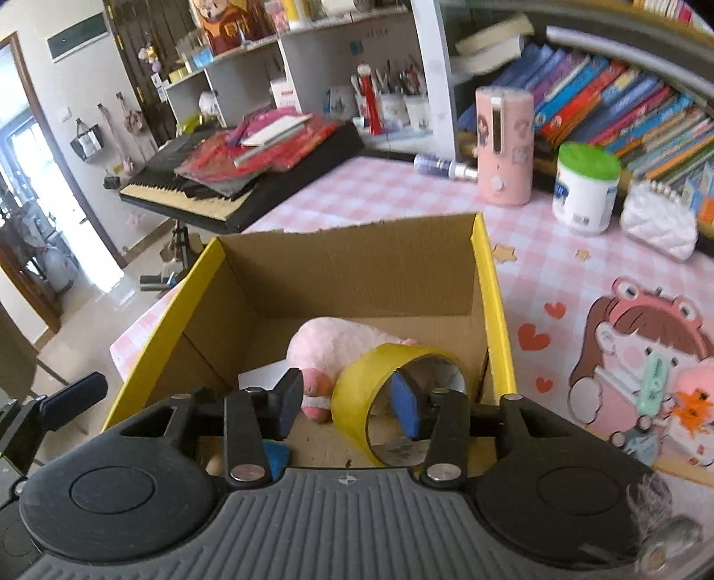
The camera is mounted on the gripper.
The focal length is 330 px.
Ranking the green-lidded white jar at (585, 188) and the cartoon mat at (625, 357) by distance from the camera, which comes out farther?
The farther one is the green-lidded white jar.

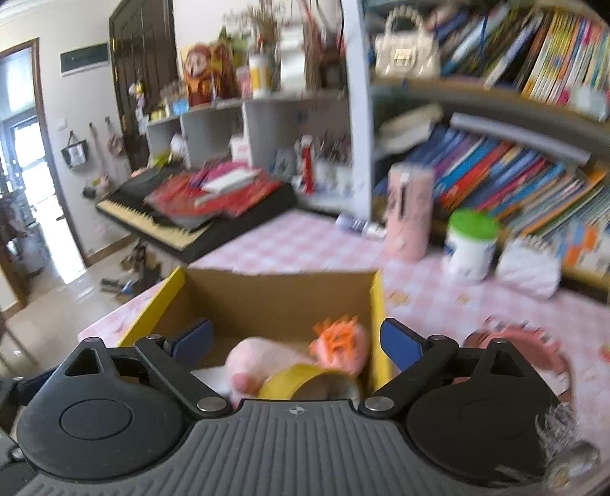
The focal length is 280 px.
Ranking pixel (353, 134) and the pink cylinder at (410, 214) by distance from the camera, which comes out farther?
The farther one is pixel (353, 134).

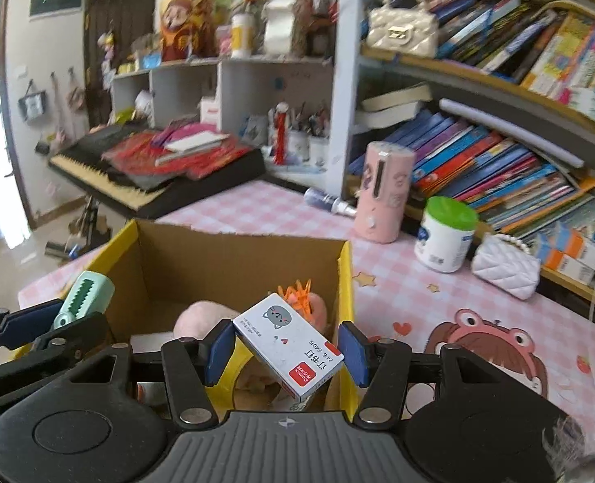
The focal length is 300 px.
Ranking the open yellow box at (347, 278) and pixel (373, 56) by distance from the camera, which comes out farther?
The farther one is pixel (373, 56).

